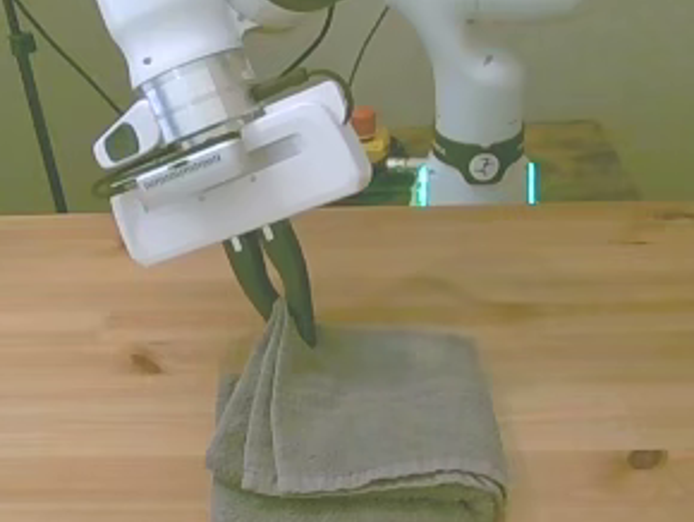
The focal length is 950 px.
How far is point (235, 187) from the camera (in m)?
0.69
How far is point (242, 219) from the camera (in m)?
0.69
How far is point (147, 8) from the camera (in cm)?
64.5
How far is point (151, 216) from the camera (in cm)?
71.6
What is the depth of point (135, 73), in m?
0.67
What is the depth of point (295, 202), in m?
0.68
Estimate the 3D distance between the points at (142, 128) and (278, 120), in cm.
9.9
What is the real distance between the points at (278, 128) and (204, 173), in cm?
7.0
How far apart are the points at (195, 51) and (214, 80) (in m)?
0.02
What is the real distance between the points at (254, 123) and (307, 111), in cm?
4.1
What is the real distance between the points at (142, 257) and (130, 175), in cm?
6.6
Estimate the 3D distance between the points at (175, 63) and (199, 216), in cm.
11.6
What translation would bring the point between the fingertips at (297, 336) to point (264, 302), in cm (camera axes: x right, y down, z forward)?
-2.5, -2.6, -1.2
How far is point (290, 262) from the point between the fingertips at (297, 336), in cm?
6.1
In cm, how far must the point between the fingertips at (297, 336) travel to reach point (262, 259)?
6.5
